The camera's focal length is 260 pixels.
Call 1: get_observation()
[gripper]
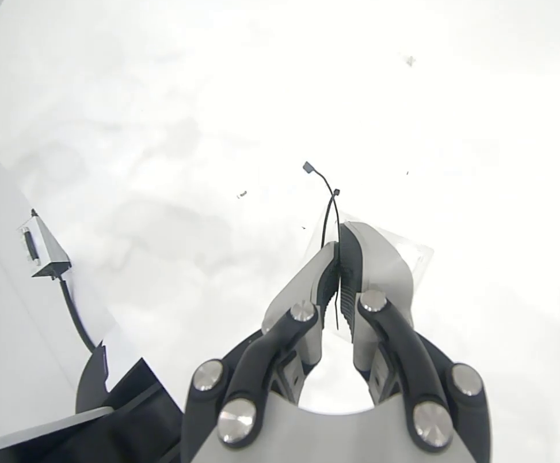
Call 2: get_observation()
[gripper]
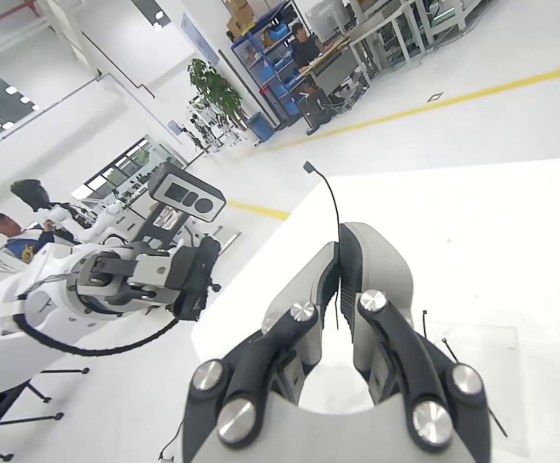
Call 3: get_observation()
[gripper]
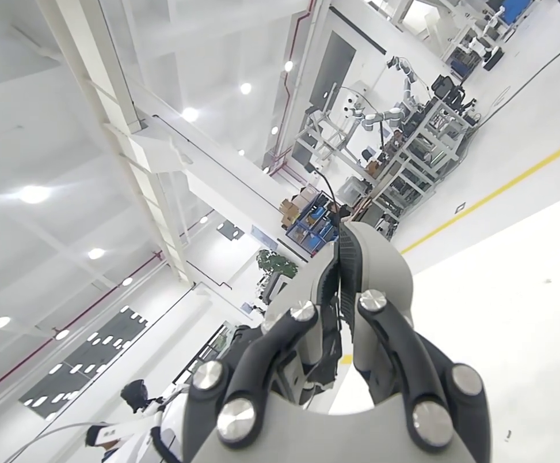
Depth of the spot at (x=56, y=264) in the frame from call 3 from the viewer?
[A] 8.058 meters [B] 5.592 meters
B
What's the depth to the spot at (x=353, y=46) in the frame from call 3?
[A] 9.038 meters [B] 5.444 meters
B
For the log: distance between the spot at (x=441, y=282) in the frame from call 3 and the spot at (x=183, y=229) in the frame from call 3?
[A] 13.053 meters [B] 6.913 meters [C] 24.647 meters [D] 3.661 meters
B
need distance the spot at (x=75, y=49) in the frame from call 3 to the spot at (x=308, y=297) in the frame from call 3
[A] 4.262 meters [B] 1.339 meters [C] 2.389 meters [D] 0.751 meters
A
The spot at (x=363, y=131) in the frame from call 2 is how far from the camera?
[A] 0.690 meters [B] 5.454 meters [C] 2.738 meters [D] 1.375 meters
C
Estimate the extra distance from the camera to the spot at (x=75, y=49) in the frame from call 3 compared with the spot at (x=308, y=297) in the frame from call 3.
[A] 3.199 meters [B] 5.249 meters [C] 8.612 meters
A
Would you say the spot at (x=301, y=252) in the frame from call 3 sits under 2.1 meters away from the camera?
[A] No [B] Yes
A
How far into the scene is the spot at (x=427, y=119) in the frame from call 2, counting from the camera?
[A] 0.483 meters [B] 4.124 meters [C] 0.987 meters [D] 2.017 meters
D
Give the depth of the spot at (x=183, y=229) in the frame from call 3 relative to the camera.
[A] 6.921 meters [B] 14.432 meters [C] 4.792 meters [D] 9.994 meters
A
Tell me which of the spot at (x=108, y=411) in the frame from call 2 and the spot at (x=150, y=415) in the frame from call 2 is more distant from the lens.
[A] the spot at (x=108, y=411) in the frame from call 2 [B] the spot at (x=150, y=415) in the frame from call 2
A
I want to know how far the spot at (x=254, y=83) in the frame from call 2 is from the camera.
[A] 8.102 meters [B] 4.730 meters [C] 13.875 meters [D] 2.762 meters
B
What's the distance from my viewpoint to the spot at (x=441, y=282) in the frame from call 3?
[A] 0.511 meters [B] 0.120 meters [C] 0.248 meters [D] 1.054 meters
A
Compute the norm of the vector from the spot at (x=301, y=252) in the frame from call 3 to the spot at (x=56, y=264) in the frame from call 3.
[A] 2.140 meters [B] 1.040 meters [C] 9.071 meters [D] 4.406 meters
D
